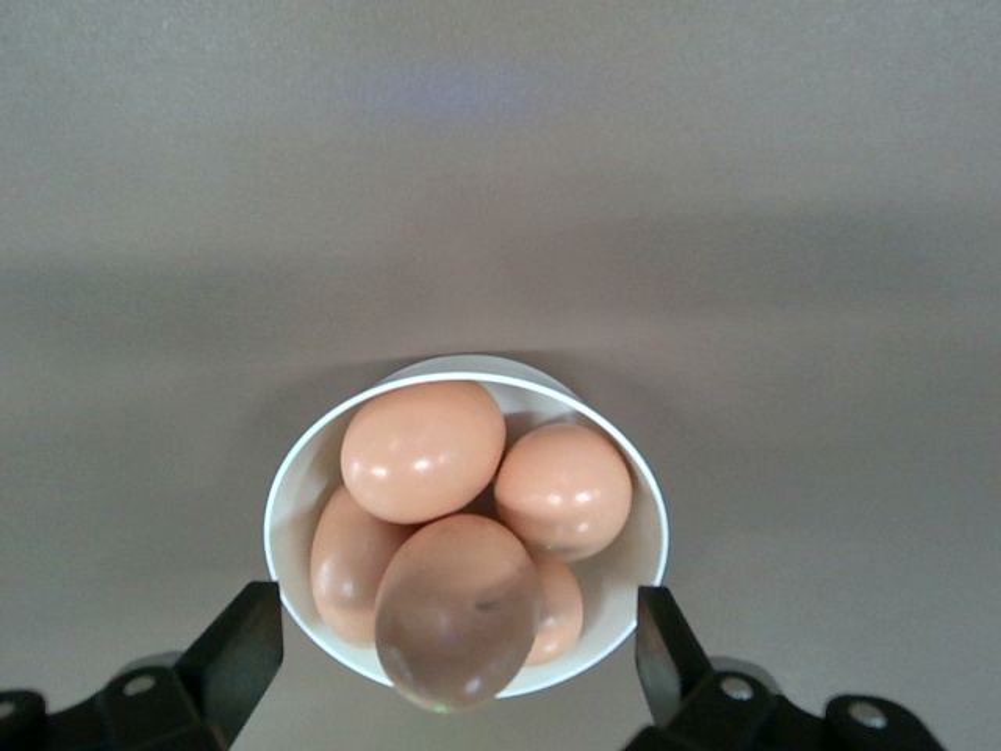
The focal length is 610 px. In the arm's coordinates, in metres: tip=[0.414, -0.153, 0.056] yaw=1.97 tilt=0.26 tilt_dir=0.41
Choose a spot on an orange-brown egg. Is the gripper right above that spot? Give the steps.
Orange-brown egg: at (460, 598)
Going straight down, the gripper lands at: (464, 598)
Error right in the image: about 0.000 m
Error up in the image: about 0.010 m
Image right, in the arm's axes = (cos(yaw), sin(yaw)) = (cos(1.97), sin(1.97)) = (-0.389, 0.921)
Image up, in the arm's axes = (-sin(yaw), cos(yaw)) = (-0.921, -0.389)
Move = error right * image right + error up * image up = 0.000 * (-0.389, 0.921) + 0.010 * (-0.921, -0.389) = (-0.009, -0.004) m
New position = tip + move = (0.414, -0.153) + (-0.009, -0.004) = (0.405, -0.157) m
Length of the move = sqrt((-0.009)^2 + (-0.004)^2) = 0.010 m
Lined up (within 0.02 m)? 0.010 < 0.02, so yes
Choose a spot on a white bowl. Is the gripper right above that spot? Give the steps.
White bowl: at (606, 587)
Going straight down, the gripper lands at: (464, 598)
Error right in the image: about 0.045 m
Error up in the image: about -0.027 m
Image right, in the arm's axes = (cos(yaw), sin(yaw)) = (cos(1.97), sin(1.97)) = (-0.389, 0.921)
Image up, in the arm's axes = (-sin(yaw), cos(yaw)) = (-0.921, -0.389)
Move = error right * image right + error up * image up = 0.045 * (-0.389, 0.921) + (-0.027) * (-0.921, -0.389) = (0.007, 0.052) m
New position = tip + move = (0.414, -0.153) + (0.007, 0.052) = (0.421, -0.101) m
Length of the move = sqrt(0.007^2 + 0.052^2) = 0.052 m
Lined up (within 0.02 m)? 0.052 >= 0.02, so no
